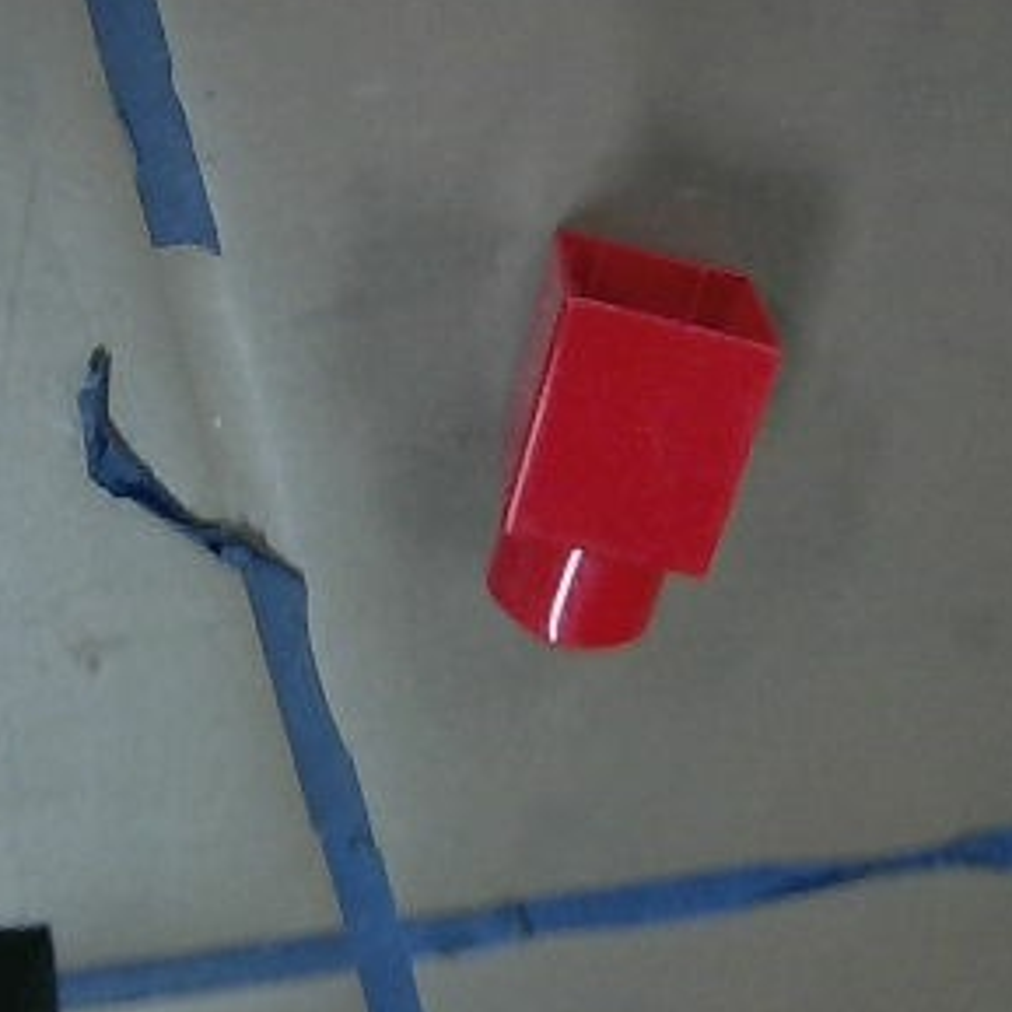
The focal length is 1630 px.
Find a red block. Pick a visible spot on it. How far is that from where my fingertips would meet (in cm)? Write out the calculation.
Where the fingertips would meet: pixel (543, 957), depth ≈ 16.0 cm
Red block: pixel (653, 362), depth ≈ 22.2 cm
Ahead = object depth − fingertip depth = 22.2 − 16.0 = 6.2 cm
Right of the fingertips ≈ 1.9 cm
Down from the fingertips ≈ -5.9 cm
Straight-line distance = √(ahead² + right² + down²) = √(6.2² + 1.9² + (-5.9)²) = 8.8 cm
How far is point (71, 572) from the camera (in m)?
0.271
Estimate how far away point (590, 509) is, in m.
0.230
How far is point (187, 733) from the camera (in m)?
0.282
